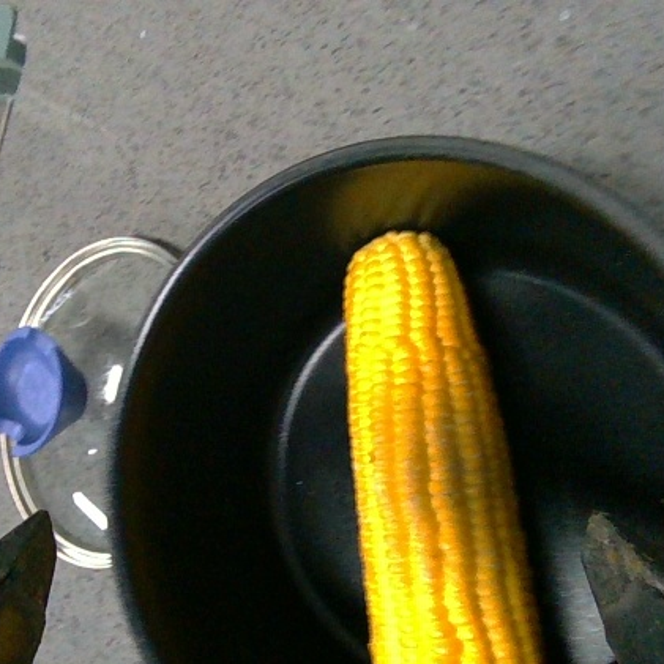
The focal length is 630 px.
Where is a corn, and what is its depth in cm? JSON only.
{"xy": [432, 489], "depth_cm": 18.3}
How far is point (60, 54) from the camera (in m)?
0.396
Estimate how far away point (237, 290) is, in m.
0.212
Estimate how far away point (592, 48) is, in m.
0.204
